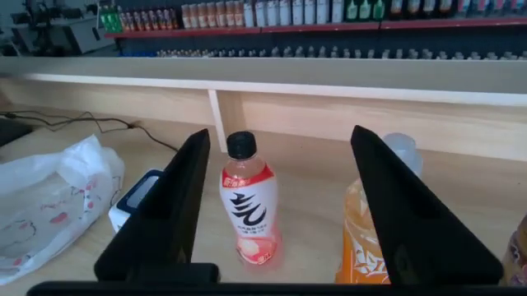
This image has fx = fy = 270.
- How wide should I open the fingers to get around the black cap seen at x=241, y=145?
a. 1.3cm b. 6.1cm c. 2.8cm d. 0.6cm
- c.
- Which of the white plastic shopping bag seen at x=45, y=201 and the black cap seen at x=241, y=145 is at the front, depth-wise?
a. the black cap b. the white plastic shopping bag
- a.
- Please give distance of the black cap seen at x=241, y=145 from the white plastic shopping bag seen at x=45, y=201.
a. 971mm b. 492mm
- b.
